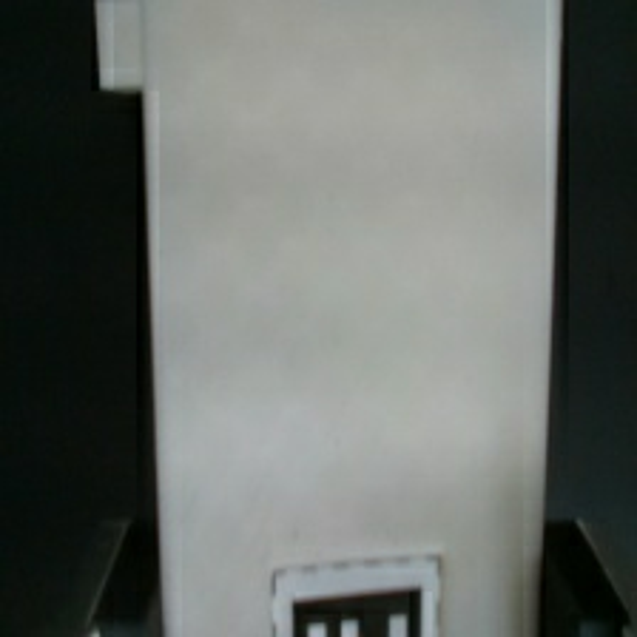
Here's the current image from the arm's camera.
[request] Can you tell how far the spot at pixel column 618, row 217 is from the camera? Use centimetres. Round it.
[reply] 24 centimetres from the camera.
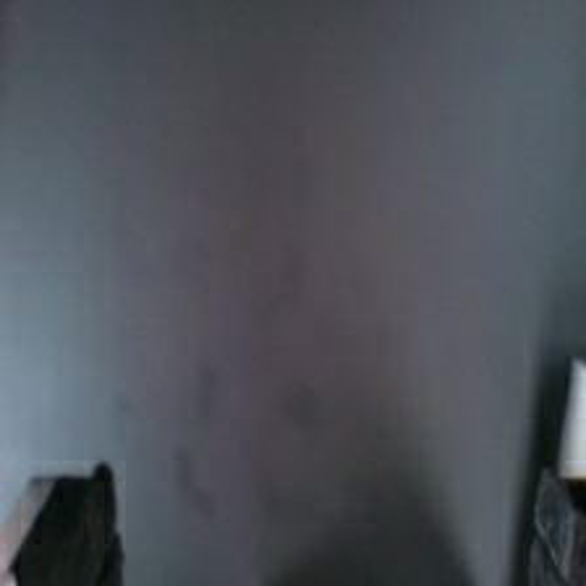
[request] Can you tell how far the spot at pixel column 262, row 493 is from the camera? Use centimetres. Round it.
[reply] 19 centimetres from the camera.
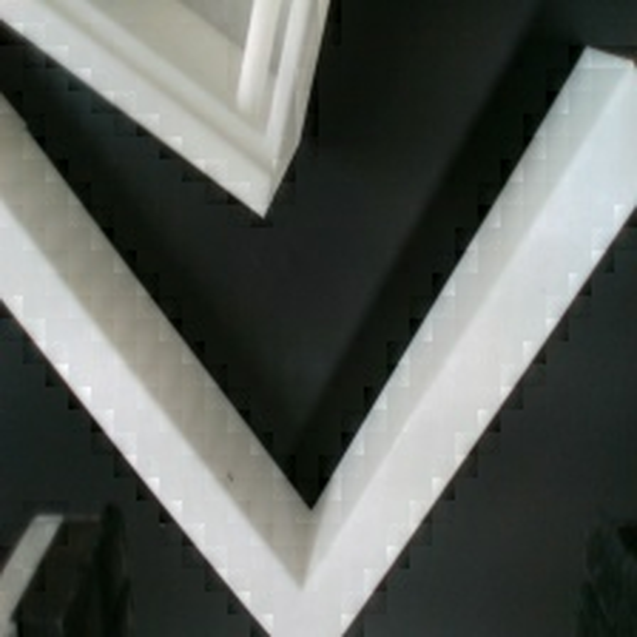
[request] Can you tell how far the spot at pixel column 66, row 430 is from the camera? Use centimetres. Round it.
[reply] 21 centimetres from the camera.
